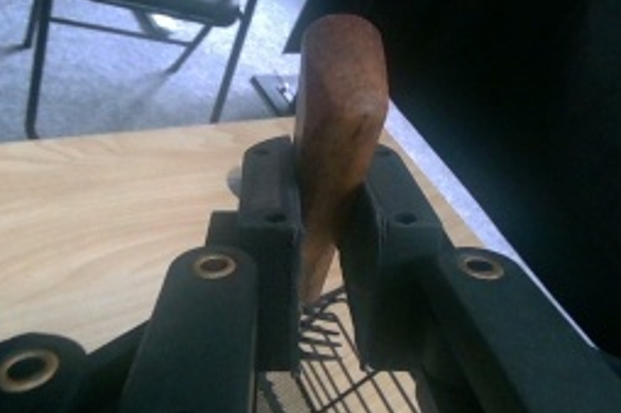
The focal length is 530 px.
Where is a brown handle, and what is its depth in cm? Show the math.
Pixel: (338, 135)
Opposite edges: (297, 158), (370, 158)
Size in the image = 370 − 297 = 73 px
Actual size ≈ 1.2 cm
Depth = focal length × actual size ÷ size in the image = 530 × 1.2 ÷ 73 = 8.7 cm
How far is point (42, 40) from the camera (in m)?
1.055
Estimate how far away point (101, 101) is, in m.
1.394
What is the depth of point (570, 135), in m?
1.277
